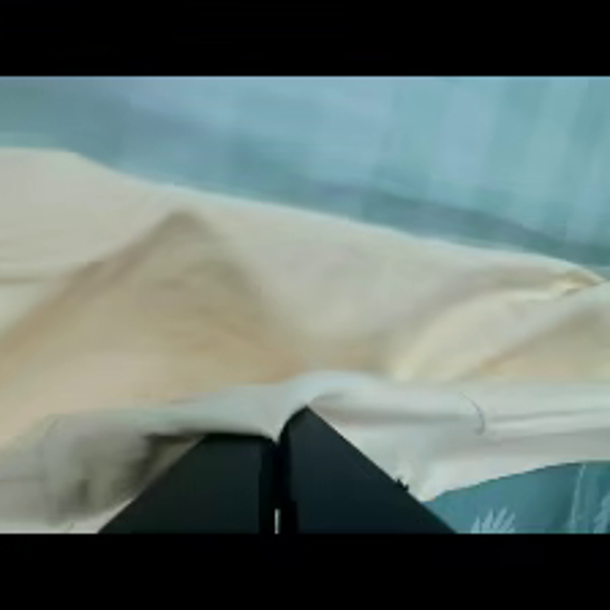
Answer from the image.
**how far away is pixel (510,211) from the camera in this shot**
38.2 cm

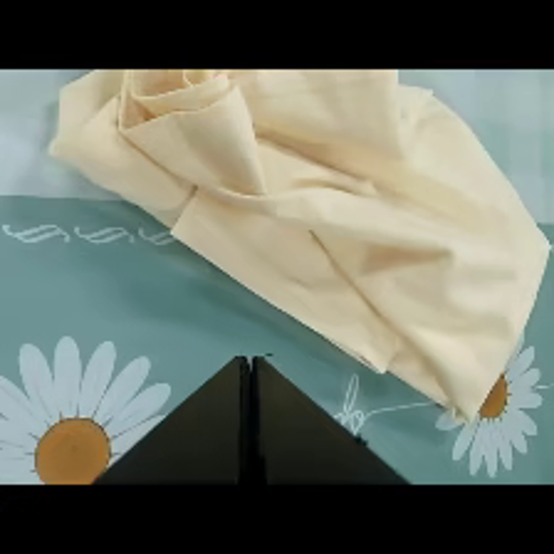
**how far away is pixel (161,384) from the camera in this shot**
33.6 cm

